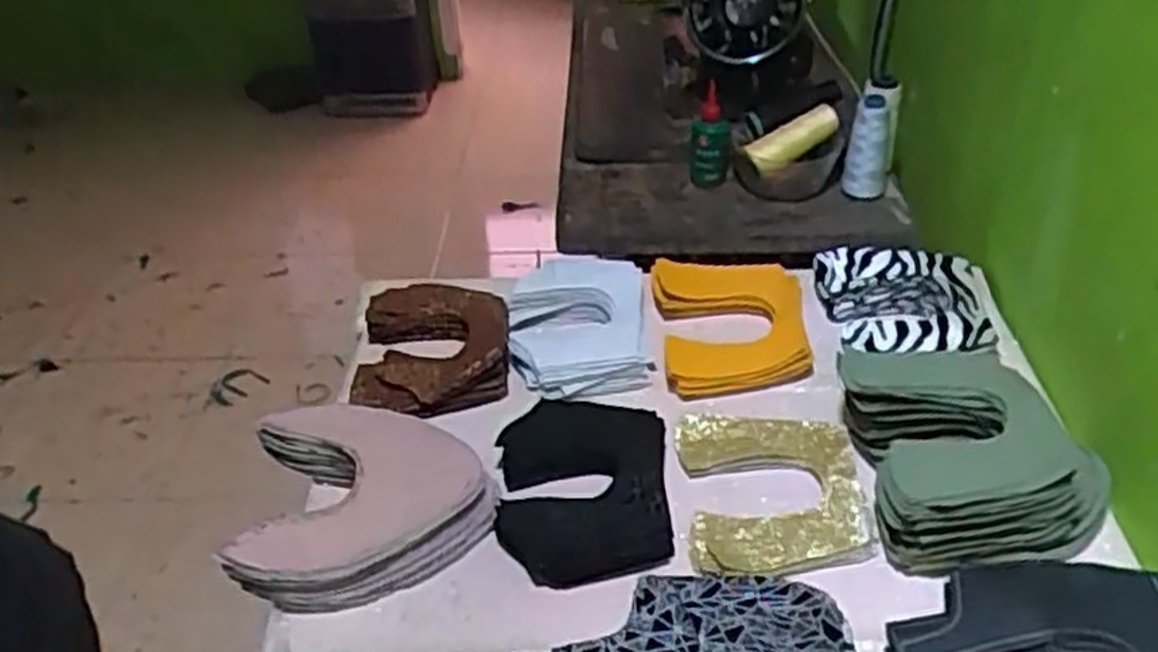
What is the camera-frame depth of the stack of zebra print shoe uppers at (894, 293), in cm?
86.0
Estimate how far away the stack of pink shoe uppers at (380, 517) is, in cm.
72.0
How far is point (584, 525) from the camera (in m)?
0.718
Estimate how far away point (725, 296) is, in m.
0.857
